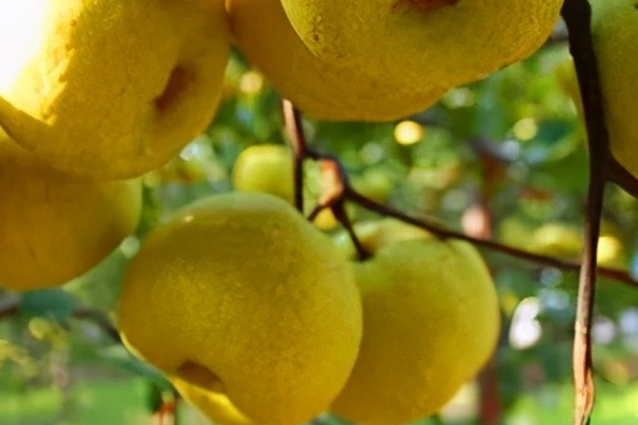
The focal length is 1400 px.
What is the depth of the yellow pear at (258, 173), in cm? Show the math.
Edge pixels: (231, 173), (293, 173)
Physical span ~ 3.4 cm
Apparent span = 293 - 231 = 62 px
Distance = focal length * physical span / apparent span = 1400 * 3.4 / 62 = 76.8 cm
